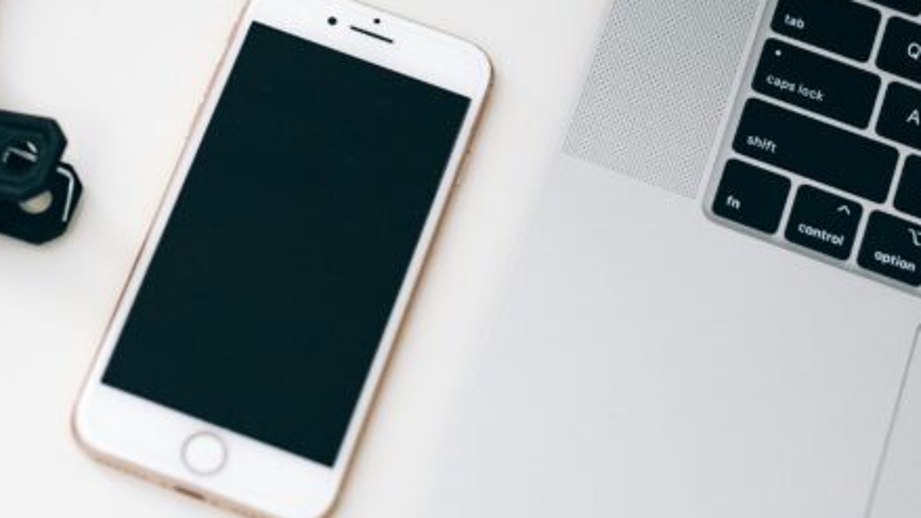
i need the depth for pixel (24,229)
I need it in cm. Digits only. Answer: 63.9
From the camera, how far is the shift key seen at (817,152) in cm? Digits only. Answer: 65.2
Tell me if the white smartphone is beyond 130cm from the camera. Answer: No
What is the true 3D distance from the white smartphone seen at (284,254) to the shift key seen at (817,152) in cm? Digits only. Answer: 13.5
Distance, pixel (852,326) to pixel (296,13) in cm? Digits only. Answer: 15.8
